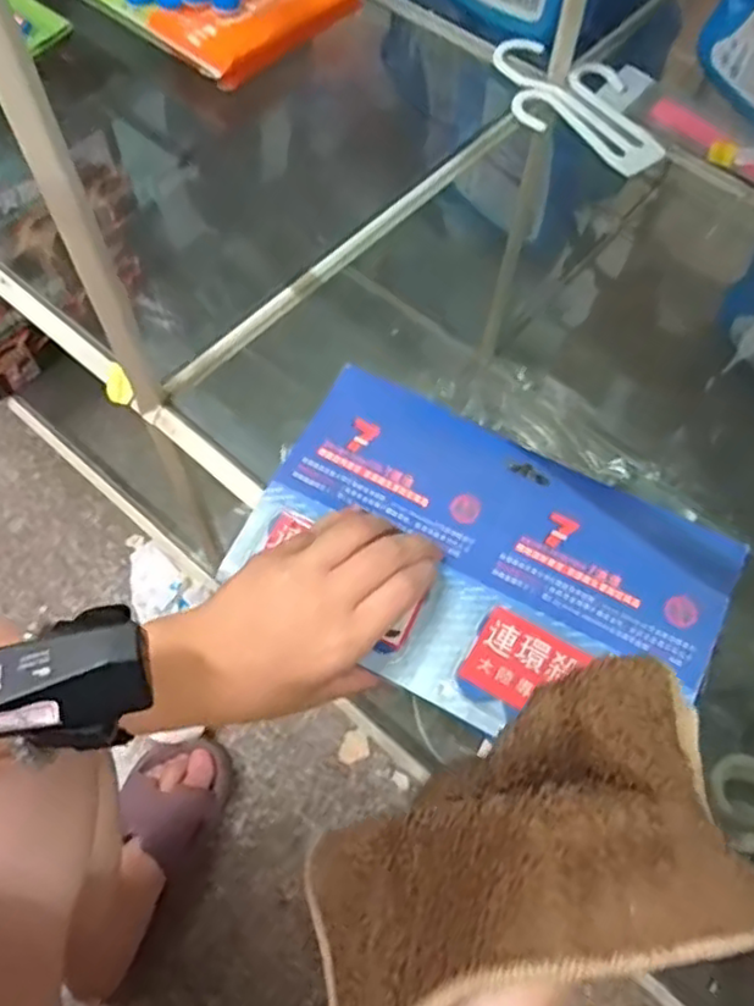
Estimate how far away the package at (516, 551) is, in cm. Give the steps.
Endpoints: (270, 477), (705, 676)
Real size ~ 24.6 cm
Size in pixels = sqrt((705 - 270)**2 + (676 - 477)**2) = 478 px
Focal length ~ 770 px
Depth = focal length * real size / size in pixels = 770 * 24.6 / 478 = 39.6 cm
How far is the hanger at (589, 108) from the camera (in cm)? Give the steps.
Endpoints: (491, 61), (664, 149)
Real size ~ 14.4 cm
Size in pixels = sqrt((664 - 491)**2 + (149 - 61)**2) = 194 px
Depth = focal length * real size / size in pixels = 770 * 14.4 / 194 = 57.2 cm
